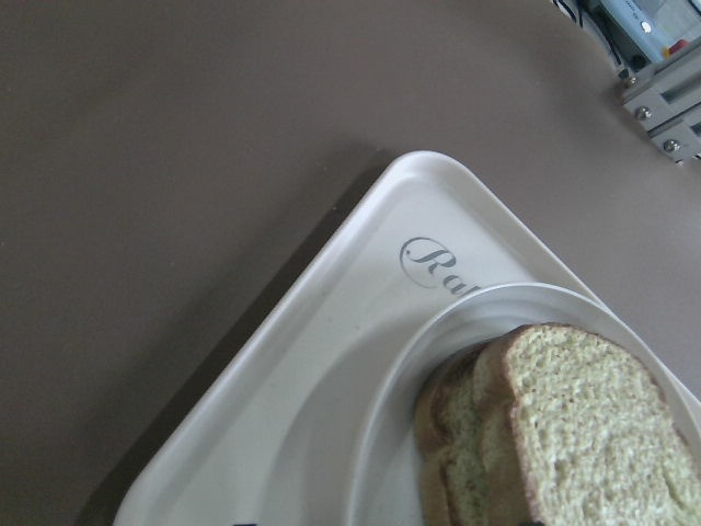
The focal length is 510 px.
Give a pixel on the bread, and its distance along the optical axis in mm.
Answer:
(570, 427), 179 mm

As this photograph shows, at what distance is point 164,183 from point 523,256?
0.18m

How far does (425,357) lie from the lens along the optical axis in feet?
0.70

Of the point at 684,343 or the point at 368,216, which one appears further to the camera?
the point at 684,343

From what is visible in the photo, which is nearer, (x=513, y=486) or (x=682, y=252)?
(x=513, y=486)

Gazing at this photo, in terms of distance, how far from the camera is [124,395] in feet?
0.54

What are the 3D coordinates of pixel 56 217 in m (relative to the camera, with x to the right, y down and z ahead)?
(-0.100, -0.016, 0.173)

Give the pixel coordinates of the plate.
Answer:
(438,330)

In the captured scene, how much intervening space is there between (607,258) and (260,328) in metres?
0.22

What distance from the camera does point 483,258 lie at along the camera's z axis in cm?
25.6

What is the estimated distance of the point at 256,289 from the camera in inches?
7.76

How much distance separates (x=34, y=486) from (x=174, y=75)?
0.516 ft

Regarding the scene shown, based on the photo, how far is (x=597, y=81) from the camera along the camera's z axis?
1.187 feet

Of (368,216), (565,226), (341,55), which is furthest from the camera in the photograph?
(565,226)

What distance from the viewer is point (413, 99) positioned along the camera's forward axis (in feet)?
0.89

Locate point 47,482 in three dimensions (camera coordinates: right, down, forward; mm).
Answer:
(-89, 64, 149)

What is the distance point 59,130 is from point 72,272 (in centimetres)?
5.3

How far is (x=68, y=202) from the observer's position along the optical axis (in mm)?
176

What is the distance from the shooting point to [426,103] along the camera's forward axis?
0.901 feet
